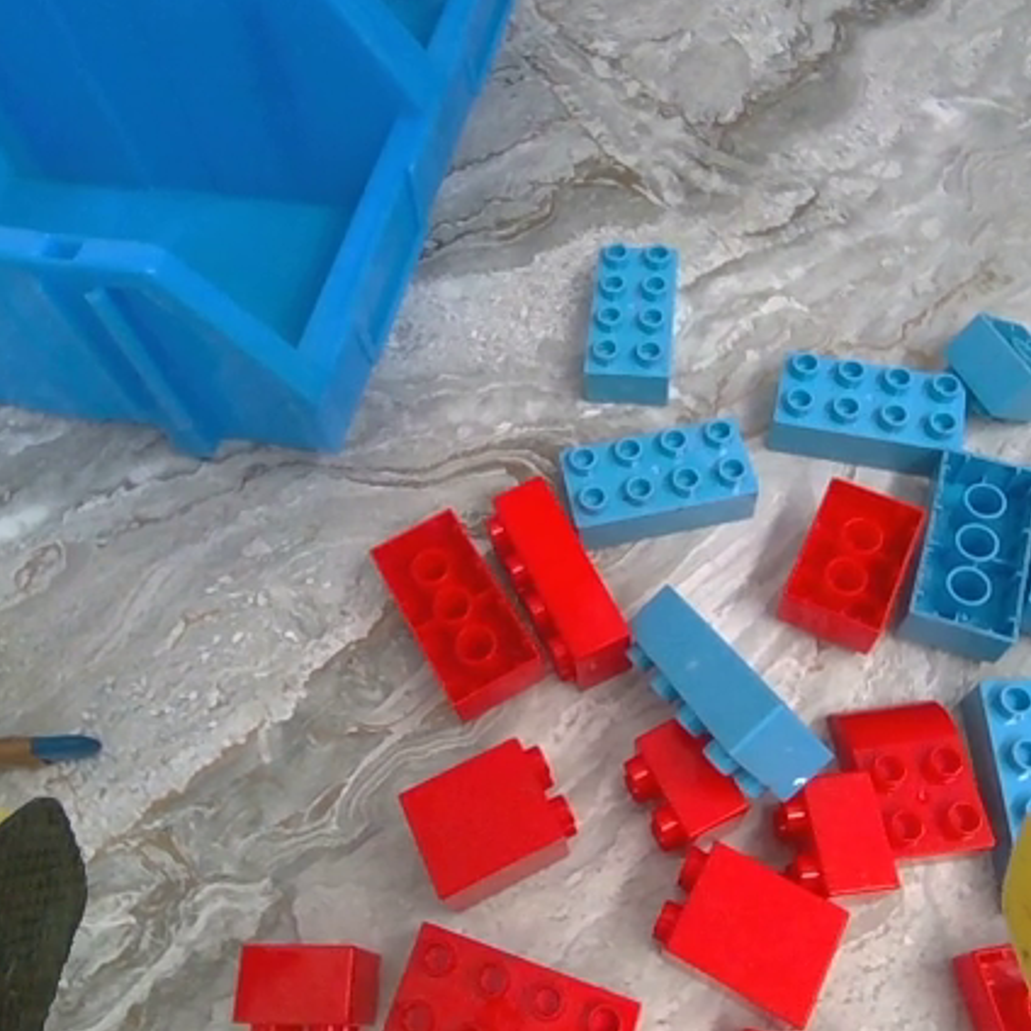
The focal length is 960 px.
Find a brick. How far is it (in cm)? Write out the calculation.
Pixel: (713, 696)
Edge pixels: (638, 614), (804, 785)
Size in pixels = √((804 − 638)² + (785 − 614)²) = 238 px
Actual size ≈ 6.9 cm
Distance = focal length × actual size / size in pixels = 960 × 6.9 / 238 = 27.8 cm
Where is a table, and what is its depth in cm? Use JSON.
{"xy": [993, 69], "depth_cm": 43.9}
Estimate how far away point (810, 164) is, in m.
0.421
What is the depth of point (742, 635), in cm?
31.8
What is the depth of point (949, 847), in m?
0.261
